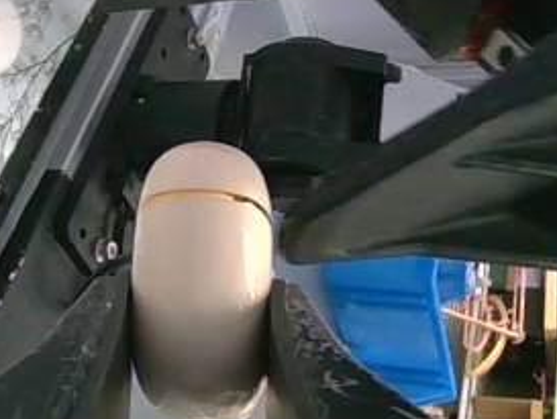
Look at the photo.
Input: Straight-line distance, the spot at pixel 70,48 to the spot at pixel 413,346 in m? Answer in a sentence.
Output: My estimate is 0.559 m.
Input: Let me know the depth of the spot at pixel 74,377. Measure in m. Answer in a sentence.
Output: That's 0.096 m.
Input: depth from camera for the spot at pixel 223,381
Measure in m. Tell me briefly.
Output: 0.130 m, roughly.
